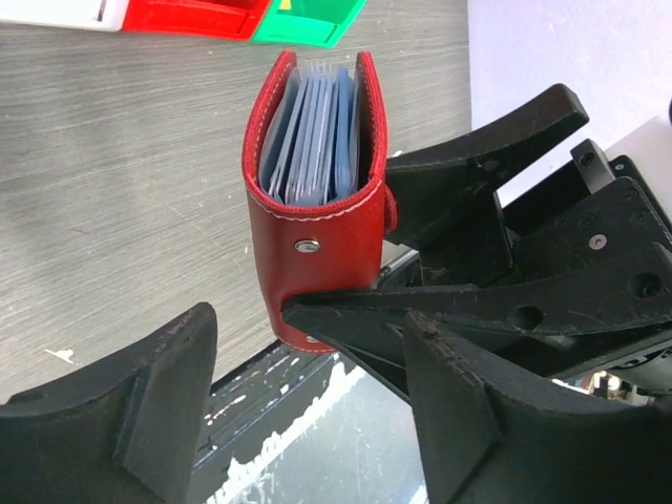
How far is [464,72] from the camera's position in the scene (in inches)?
32.39

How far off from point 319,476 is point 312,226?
0.569m

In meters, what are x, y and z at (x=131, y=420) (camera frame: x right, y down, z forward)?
(-0.036, 0.030, 0.078)

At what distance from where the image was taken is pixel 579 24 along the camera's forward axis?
0.734m

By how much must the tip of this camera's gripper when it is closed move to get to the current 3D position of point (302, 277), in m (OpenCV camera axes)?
(-0.001, -0.010, -0.002)

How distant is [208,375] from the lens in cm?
13.5

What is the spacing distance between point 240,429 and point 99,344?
0.194 metres

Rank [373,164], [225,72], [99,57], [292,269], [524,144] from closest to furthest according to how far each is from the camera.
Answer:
[373,164]
[292,269]
[524,144]
[99,57]
[225,72]

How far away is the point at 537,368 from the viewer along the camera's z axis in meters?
0.153

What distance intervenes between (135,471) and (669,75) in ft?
2.839

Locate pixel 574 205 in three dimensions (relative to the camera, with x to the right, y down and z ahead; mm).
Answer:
(89, -18, 174)

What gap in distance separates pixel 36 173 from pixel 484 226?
0.293 metres

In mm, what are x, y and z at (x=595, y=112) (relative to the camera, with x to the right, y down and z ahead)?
(428, -230, 765)

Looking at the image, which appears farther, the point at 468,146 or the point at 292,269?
the point at 468,146

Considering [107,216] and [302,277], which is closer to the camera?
[302,277]

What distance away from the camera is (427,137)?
74.1cm

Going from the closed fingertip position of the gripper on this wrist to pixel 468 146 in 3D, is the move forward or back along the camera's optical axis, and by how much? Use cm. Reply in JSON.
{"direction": "forward", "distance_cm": 4.7}

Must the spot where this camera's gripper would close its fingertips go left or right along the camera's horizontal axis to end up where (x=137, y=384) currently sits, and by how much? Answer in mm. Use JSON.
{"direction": "left", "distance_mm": 27}

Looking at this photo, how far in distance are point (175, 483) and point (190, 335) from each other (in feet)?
0.114

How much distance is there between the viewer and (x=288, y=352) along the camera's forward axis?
0.526 meters

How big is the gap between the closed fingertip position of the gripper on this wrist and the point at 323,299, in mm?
9

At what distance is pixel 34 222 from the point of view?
305 millimetres

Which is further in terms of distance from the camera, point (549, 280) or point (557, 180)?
point (557, 180)

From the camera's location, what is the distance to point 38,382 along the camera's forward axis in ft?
1.039

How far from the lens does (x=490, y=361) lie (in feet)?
0.309

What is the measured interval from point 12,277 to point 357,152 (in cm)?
28.5

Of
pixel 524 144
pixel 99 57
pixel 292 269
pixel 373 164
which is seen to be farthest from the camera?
pixel 99 57
